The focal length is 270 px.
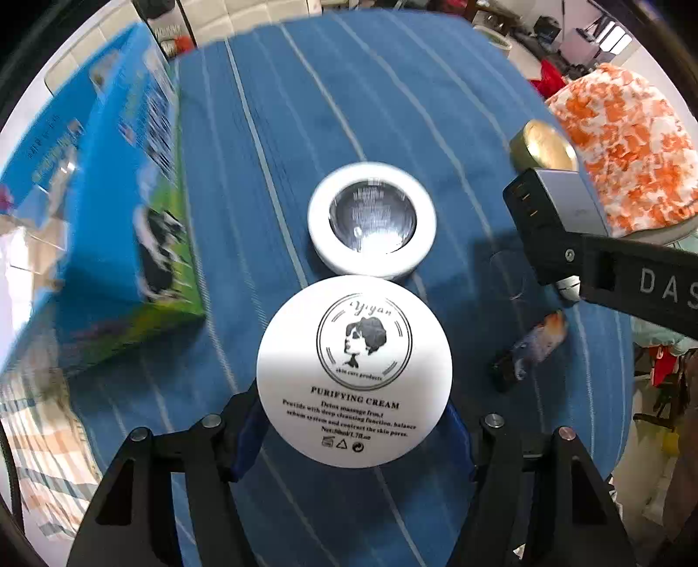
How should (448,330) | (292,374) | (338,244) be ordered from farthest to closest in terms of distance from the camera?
(448,330) → (338,244) → (292,374)

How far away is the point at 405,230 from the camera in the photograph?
16.0cm

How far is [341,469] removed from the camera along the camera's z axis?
6.74 inches

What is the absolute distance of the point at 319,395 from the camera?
79 mm

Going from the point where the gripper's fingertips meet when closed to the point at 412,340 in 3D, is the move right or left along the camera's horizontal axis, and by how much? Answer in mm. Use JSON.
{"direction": "right", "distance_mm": 20}

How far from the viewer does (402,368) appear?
80 millimetres

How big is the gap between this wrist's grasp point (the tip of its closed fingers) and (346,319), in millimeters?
55

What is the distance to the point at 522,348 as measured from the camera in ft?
0.53

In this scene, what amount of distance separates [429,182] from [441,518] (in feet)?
0.96

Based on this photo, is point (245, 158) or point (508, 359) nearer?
point (508, 359)

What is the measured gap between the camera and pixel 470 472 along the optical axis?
63 millimetres

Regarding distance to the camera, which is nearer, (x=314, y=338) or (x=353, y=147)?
(x=314, y=338)

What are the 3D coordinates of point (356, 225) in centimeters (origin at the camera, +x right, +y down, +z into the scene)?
(0.4, -4.3, 16.0)

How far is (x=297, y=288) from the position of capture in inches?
7.17

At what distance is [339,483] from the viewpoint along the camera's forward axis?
0.17m

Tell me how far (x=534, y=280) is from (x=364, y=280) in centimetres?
18.5

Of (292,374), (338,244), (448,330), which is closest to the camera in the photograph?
(292,374)

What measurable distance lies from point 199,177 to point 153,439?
206 mm

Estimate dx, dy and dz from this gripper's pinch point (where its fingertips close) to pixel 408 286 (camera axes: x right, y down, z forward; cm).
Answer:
(4.1, -4.2, 5.4)

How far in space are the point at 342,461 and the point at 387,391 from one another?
0.03 metres

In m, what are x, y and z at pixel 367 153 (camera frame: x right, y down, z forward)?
(0.014, -0.115, 0.193)

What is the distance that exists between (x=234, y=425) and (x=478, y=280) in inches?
7.27

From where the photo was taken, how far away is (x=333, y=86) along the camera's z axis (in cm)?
20.0

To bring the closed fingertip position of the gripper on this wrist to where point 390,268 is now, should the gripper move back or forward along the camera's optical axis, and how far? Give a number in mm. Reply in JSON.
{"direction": "forward", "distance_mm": 27}

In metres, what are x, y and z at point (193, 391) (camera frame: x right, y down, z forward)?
(-0.122, 0.073, 0.173)

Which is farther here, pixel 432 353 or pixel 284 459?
pixel 284 459

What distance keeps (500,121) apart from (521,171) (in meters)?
0.07
